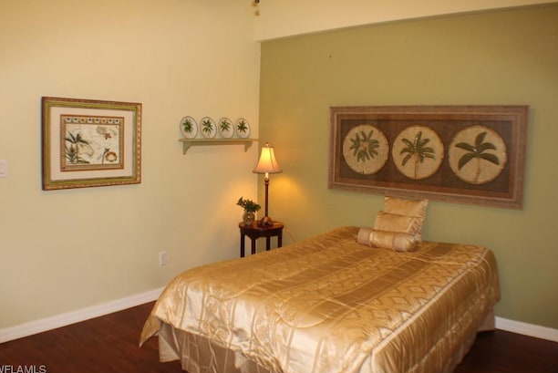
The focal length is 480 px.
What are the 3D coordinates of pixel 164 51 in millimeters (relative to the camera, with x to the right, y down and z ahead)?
(-945, -1114, 3966)

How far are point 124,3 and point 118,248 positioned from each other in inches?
74.6

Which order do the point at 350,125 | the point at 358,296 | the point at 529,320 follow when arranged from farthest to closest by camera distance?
the point at 350,125 → the point at 529,320 → the point at 358,296

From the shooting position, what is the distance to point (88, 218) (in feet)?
11.8

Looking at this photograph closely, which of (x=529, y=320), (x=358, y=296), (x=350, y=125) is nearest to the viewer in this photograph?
(x=358, y=296)

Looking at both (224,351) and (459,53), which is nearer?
(224,351)

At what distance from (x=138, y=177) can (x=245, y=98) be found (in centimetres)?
144

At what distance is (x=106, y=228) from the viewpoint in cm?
372

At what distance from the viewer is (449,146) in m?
3.72

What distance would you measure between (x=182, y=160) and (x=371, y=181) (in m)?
1.66

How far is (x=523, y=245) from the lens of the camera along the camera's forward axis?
138 inches

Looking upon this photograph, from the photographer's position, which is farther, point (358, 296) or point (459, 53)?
point (459, 53)

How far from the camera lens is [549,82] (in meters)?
3.34

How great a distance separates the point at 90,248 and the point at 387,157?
2.48 m

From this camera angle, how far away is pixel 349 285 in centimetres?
268

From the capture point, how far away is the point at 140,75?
150 inches

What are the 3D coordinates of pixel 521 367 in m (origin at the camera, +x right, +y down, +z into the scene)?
(1.52, 1.13, 3.02)

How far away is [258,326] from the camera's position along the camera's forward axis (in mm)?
2374

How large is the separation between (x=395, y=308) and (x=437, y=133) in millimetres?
1854

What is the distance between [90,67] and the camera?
3476 mm

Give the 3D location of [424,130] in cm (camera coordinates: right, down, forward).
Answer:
(116, -44, 384)

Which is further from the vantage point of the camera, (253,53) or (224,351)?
(253,53)

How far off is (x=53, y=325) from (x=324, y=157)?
261 cm
